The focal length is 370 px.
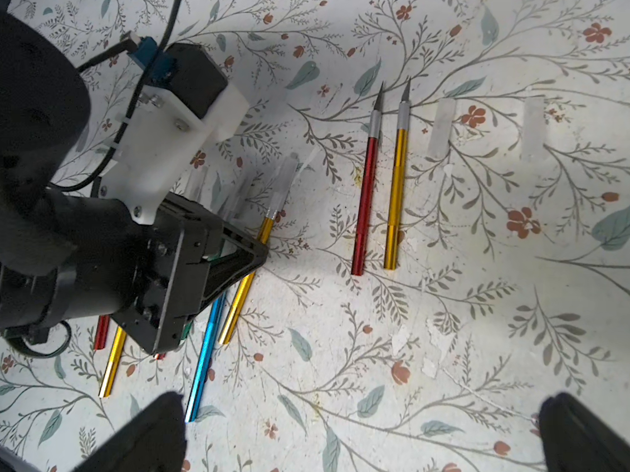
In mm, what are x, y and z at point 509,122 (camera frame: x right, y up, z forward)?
(129, 70, 227)

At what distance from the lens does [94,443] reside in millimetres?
350

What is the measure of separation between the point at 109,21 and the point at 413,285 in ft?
1.551

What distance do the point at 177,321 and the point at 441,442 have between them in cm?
16.0

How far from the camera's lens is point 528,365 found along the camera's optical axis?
0.202 m

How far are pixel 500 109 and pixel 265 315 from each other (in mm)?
217

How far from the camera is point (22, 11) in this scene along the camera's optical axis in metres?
0.585

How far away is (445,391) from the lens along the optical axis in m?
0.222

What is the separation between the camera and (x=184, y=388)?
31.7 centimetres

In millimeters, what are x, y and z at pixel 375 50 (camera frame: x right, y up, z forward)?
(49, 139, 287)

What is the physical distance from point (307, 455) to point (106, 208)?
0.184 meters

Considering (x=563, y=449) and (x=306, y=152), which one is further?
(x=306, y=152)

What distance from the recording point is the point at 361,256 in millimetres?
259

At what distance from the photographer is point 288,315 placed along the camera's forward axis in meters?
0.283

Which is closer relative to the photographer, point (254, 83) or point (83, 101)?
point (83, 101)

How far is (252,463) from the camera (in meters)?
0.277

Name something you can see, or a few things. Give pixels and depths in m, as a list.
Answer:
- bare gold knife [396, 197]: 0.252 m

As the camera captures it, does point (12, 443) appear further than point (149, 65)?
Yes
